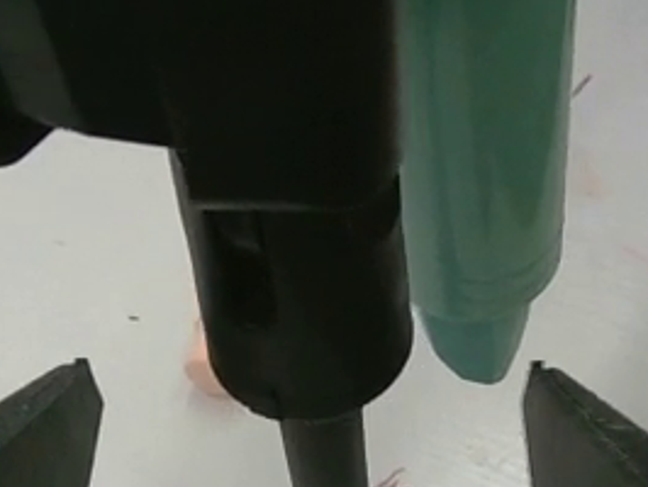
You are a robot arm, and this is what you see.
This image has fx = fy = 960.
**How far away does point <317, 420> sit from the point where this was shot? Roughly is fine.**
11 cm

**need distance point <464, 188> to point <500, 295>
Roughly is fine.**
3 cm

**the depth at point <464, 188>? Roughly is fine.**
15 cm

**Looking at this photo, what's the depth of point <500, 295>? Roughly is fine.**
17 cm

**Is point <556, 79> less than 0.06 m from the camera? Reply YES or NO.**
NO

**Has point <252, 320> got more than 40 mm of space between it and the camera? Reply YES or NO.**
YES

